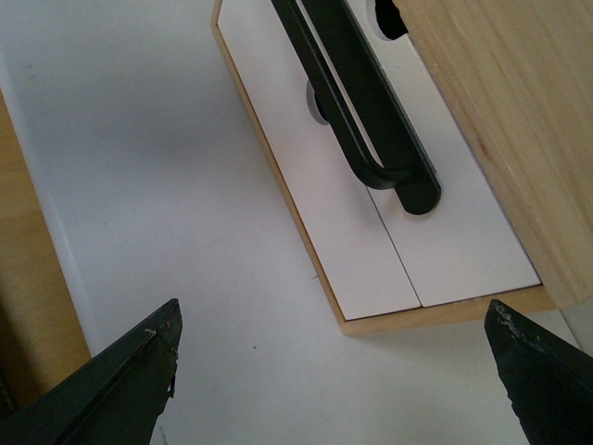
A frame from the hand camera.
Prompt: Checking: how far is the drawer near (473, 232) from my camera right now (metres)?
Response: 0.186 m

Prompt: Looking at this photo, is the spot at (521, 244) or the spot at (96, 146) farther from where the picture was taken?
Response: the spot at (96, 146)

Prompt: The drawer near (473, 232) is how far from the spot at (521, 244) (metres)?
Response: 0.023 m

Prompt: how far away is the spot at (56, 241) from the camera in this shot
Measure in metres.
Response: 0.273 m

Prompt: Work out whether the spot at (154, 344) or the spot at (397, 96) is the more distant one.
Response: the spot at (397, 96)

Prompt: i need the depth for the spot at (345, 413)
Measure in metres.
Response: 0.315 m

